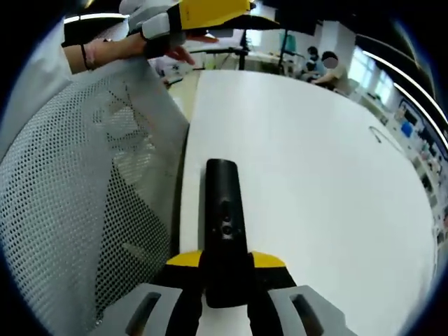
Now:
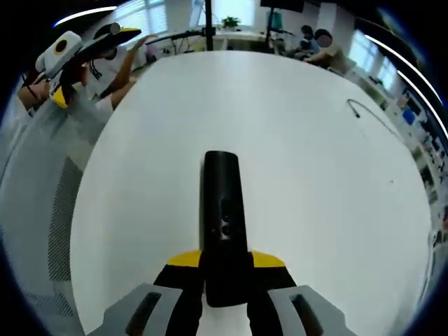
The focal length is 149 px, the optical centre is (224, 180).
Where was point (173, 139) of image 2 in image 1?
[298, 157]
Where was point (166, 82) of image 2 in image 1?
[240, 97]
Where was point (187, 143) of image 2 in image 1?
[311, 163]
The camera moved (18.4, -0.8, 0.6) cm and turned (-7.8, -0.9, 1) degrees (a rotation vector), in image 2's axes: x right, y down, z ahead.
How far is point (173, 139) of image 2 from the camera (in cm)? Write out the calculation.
In image 1: (298, 157)
Lens distortion: too large to triangulate
Estimated depth ≈ 18.8 cm
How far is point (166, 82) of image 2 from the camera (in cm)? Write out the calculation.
In image 1: (240, 97)
Lens distortion: too large to triangulate
Estimated depth ≈ 28.8 cm
